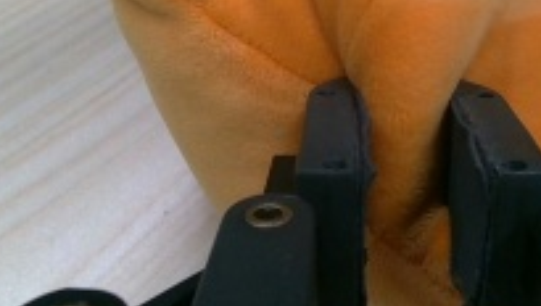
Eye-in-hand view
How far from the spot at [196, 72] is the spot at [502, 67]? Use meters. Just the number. 0.055
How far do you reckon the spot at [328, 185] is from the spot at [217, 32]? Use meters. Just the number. 0.039
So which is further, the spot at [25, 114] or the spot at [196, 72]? spot at [25, 114]
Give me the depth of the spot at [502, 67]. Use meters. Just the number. 0.096
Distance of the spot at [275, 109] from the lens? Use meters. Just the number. 0.103
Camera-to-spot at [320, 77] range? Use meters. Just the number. 0.102
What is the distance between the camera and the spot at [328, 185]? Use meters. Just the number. 0.075
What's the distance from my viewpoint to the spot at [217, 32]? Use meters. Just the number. 0.100
